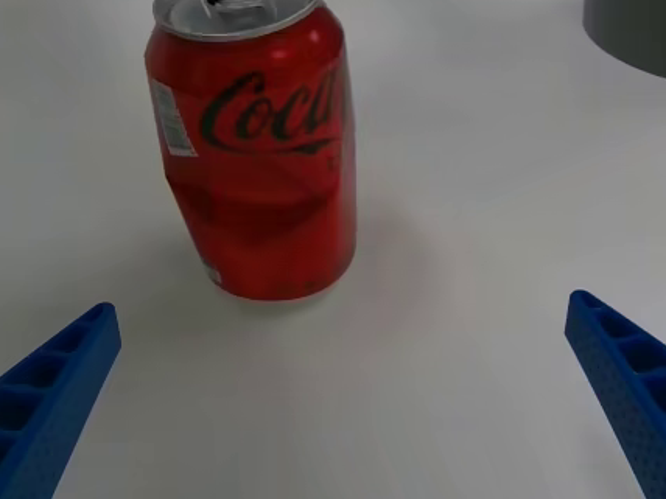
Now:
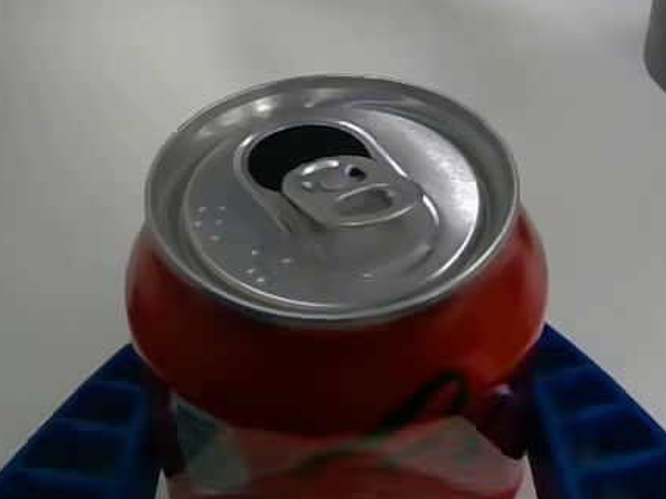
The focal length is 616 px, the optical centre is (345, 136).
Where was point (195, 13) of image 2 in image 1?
out of view
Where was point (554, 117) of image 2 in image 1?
[500, 56]
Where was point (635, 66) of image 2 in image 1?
[577, 23]
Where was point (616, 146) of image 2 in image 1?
[542, 76]
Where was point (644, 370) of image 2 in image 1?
[515, 202]
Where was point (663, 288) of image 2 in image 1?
[546, 160]
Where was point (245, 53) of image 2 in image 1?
hidden
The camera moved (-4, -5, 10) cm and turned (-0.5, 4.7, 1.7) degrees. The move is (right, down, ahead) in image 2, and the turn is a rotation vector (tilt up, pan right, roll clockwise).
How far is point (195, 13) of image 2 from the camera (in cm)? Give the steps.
Match in image 1: out of view, so can't triangulate
Depth by eye: about 42.8 cm
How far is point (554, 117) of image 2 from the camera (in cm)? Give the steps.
Match in image 1: (500, 56)
Lens distortion: small
With the camera's turn undone = (500, 56) rotated by (0.5, -4.7, -1.7) degrees = (445, 48)
Parallax in x = 445 - 554 = -109 px
Pixels from centre = 445 - 345 = 100 px
Depth = (focal length * move right - pixels from centre * move ahead) / parallax = (616 * (-4) - 100 * 10) / (-109) = (-2464 - 1000) / (-109) = -3464 / (-109) = 31.8 cm
